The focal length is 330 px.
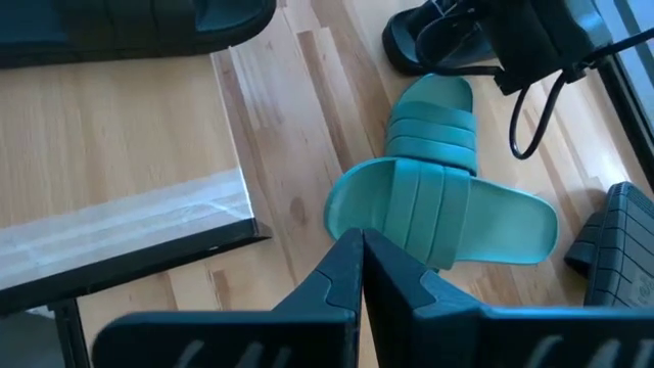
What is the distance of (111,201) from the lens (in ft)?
0.754

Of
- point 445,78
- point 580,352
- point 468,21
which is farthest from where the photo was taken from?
point 445,78

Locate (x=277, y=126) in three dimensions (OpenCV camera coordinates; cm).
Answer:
(-6.9, -7.2, 40.7)

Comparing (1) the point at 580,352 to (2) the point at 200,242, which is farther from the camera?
(2) the point at 200,242

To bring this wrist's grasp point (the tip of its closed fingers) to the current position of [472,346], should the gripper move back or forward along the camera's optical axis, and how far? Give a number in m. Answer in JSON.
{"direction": "back", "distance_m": 0.070}

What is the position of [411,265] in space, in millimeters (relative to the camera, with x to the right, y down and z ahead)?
(18, 19, 77)

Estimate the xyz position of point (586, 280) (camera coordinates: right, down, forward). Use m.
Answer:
(0.327, 0.124, 0.426)

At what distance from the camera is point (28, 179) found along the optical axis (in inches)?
8.87

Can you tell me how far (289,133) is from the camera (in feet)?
1.338

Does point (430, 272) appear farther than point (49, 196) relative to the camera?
No

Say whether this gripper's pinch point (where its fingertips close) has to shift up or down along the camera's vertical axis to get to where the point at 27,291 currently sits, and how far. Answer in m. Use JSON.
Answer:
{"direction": "down", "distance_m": 0.049}

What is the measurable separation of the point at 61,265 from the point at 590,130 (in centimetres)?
60.9

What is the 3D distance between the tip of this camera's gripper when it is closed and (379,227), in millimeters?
233

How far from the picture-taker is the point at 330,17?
0.441 metres

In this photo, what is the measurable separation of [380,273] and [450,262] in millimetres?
265

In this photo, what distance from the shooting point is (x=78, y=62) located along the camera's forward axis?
0.240m

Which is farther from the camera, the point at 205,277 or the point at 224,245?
the point at 205,277

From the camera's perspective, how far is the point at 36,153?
0.229 m

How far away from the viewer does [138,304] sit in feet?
1.163

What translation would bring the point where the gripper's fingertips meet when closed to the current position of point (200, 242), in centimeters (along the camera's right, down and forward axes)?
(-10.3, 2.2, 12.2)

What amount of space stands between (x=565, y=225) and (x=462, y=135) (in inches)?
8.10

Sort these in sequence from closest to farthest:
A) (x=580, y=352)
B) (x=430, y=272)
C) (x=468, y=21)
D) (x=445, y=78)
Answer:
(x=580, y=352)
(x=430, y=272)
(x=468, y=21)
(x=445, y=78)

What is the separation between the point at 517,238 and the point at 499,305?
9.8cm

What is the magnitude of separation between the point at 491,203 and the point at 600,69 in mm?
307

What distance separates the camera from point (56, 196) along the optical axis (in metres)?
0.226

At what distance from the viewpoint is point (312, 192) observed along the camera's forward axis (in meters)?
0.399

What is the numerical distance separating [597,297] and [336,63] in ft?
1.326
